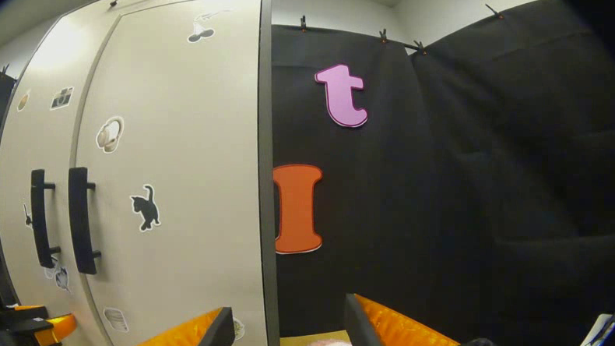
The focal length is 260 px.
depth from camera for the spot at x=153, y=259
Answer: 22.4 centimetres.
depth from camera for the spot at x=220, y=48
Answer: 28.9 centimetres.
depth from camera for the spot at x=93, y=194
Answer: 21.2 centimetres.
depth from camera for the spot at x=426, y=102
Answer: 97.6 centimetres.
